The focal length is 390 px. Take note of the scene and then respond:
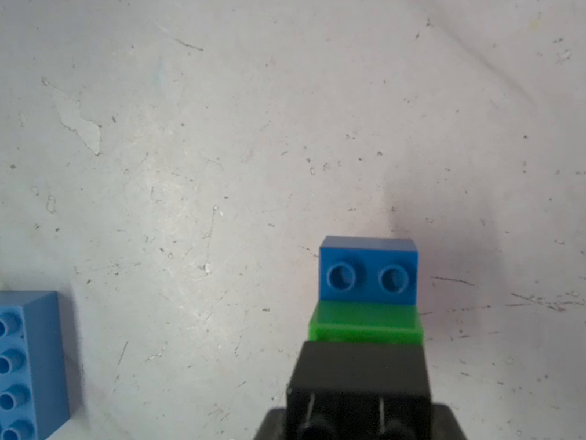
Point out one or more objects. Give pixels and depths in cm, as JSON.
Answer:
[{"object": "black brick", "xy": [359, 372], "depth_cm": 9.0}]

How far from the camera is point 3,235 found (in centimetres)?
21.7

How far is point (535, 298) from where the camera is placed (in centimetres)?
16.5

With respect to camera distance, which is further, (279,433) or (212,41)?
(212,41)

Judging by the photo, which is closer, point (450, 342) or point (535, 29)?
point (535, 29)

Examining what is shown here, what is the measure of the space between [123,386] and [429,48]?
0.693ft

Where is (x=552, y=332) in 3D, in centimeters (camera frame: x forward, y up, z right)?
(16.5, -4.9, 12.0)

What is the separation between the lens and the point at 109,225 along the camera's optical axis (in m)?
0.20

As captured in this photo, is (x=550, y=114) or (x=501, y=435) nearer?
(x=550, y=114)

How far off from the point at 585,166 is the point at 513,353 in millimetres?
85

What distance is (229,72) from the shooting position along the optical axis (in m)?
0.18

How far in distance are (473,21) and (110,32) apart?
161 mm

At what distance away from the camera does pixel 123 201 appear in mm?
201

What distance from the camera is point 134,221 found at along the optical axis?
201 mm

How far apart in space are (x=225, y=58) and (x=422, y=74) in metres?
0.09

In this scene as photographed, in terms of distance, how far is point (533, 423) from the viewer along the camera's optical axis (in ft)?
0.57

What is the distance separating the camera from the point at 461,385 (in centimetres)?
17.8

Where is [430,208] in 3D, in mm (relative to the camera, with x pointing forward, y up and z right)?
(169, 5, 63)
